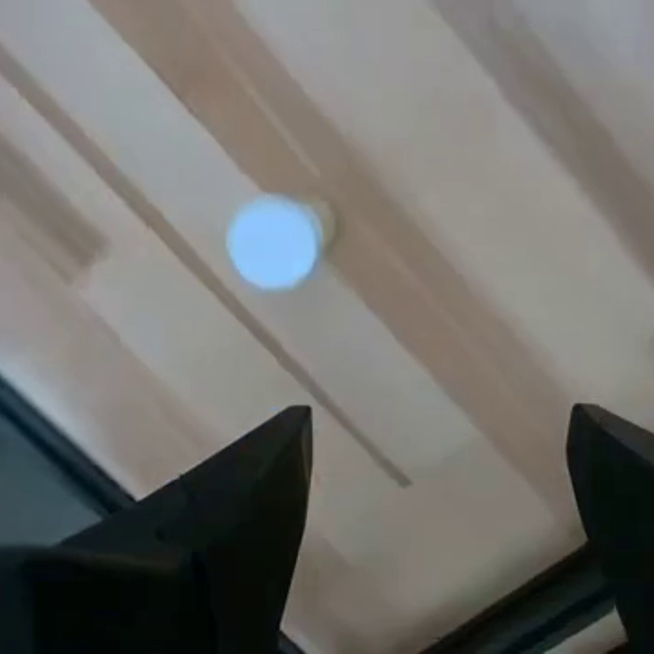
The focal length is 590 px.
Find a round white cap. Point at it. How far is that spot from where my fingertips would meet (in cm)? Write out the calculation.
Where the fingertips would meet: at (444, 431), depth ≈ 10.9 cm
Round white cap: at (275, 229), depth ≈ 17.8 cm
Forward = object depth - fingertip depth = 17.8 - 10.9 = 6.9 cm
Right of the fingertips ≈ -4.4 cm
Down from the fingertips ≈ -4.9 cm
Distance = sqrt(forward^2 + right^2 + down^2) = sqrt(6.9^2 + (-4.4)^2 + (-4.9)^2) = 9.5 cm
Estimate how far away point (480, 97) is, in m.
0.22
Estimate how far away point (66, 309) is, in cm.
25.7
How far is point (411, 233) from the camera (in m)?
0.23
